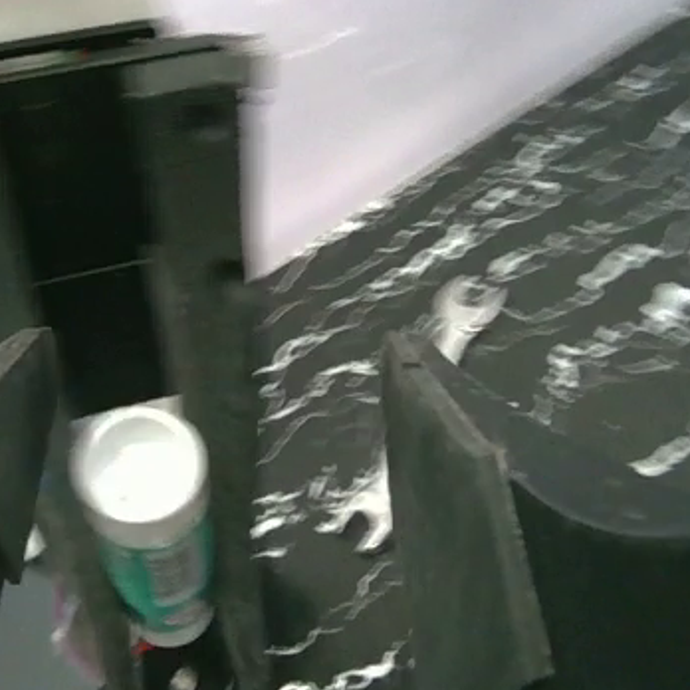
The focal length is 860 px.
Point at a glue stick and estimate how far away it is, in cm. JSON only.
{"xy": [137, 455], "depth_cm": 13.6}
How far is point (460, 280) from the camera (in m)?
0.68
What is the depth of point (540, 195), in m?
0.69
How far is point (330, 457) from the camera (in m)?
0.64
